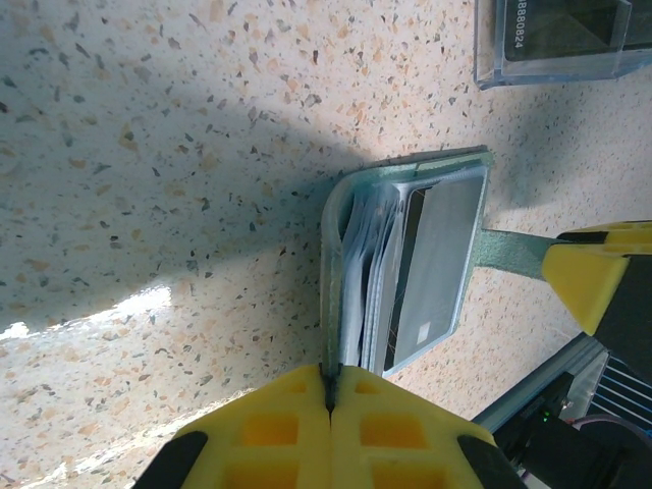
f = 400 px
| depth at the spot at pixel (70, 417) | 10.4 cm |
| the spot at pixel (180, 254) to the spot at pixel (72, 42) straight line | 5.4 cm |
| depth at the spot at pixel (54, 207) | 8.6 cm |
| shallower of the spot at pixel (395, 80) and the spot at pixel (180, 254) | the spot at pixel (180, 254) |
| the spot at pixel (72, 42) camera depth | 7.8 cm |
| the spot at pixel (255, 398) distance from viewpoint | 7.3 cm |
